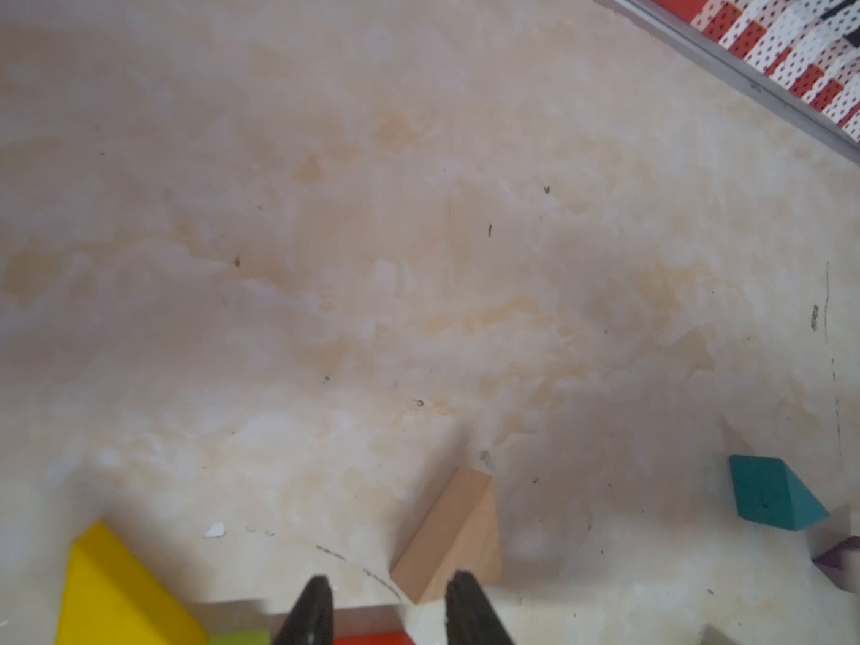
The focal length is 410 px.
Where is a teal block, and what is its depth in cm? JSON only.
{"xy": [776, 501], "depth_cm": 24.9}
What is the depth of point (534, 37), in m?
0.24
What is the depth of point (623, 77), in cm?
26.7
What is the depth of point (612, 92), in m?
0.26
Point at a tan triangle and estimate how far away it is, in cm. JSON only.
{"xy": [457, 538], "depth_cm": 17.6}
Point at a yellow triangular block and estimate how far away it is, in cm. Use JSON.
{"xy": [130, 642], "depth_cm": 12.5}
